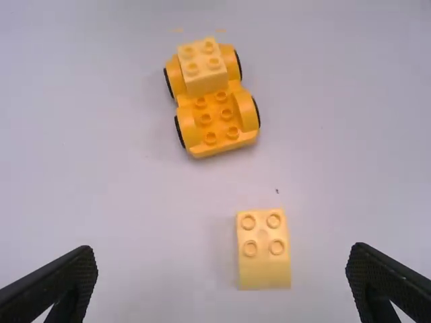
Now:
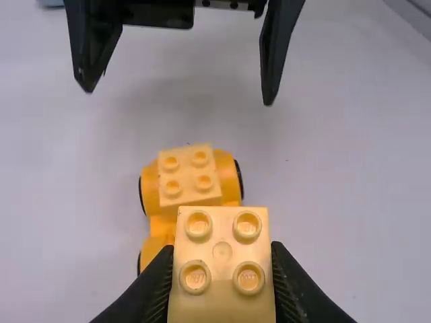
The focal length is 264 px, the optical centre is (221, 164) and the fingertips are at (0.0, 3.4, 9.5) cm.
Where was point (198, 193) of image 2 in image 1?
[210, 70]
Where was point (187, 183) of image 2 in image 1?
[202, 64]
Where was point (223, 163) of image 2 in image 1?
[226, 52]
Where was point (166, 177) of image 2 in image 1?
[186, 62]
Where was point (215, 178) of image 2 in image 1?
[221, 60]
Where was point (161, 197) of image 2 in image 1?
[185, 76]
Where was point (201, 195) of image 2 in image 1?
[212, 71]
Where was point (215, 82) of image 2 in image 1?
out of view
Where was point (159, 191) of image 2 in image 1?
[183, 72]
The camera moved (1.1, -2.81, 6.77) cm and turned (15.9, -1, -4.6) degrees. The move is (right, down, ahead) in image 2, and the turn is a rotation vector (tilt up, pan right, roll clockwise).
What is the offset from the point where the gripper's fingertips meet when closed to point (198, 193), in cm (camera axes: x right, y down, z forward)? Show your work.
Same point in image 1: (210, 70)
Lens distortion: small
Corrected for the turn = (210, 70) rotated by (-15.9, 1, 4.6) degrees = (219, 147)
Parallax in y = 147 - 193 = -46 px
Pixels from centre = 147 - 164 = -17 px
Depth = (focal length * move down - pixels from centre * move ahead) / parallax = (264 * (-2.81) - (-17) * 6.77) / (-46) = (-741.84 - (-115.09)) / (-46) = -626.75 / (-46) = 13.6 cm
Right of the camera = (x - centre x) * depth / focal length = (198 - 221) * 13.6 / 264 = -1.2 cm
Down from the camera = (y - centre y) * depth / focal length = (193 - 164) * 13.6 / 264 = 1.5 cm
Offset = (right, down, depth) - fingertips = (-1.2, 1.5, 13.6) - (0.0, 3.4, 9.5) = (-1.2, -1.9, 4.1) cm
Would the fingertips close on that exact spot? no
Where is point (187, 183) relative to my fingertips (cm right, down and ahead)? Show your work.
Same point in image 1: (202, 64)
Lens distortion: small
Corrected for the turn = (202, 64) rotated by (-15.9, 1, 4.6) degrees = (212, 141)
Parallax in y = 141 - 183 = -42 px
Pixels from centre = 141 - 164 = -23 px
Depth = (focal length * move down - pixels from centre * move ahead) / parallax = (264 * (-2.81) - (-23) * 6.77) / (-42) = (-741.84 - (-155.71)) / (-42) = -586.13 / (-42) = 14.0 cm
Right of the camera = (x - centre x) * depth / focal length = (187 - 221) * 14.0 / 264 = -1.8 cm
Down from the camera = (y - centre y) * depth / focal length = (183 - 164) * 14.0 / 264 = 1.0 cm
Offset = (right, down, depth) - fingertips = (-1.8, 1.0, 14.0) - (0.0, 3.4, 9.5) = (-1.8, -2.4, 4.5) cm
Would the fingertips close on that exact spot? no
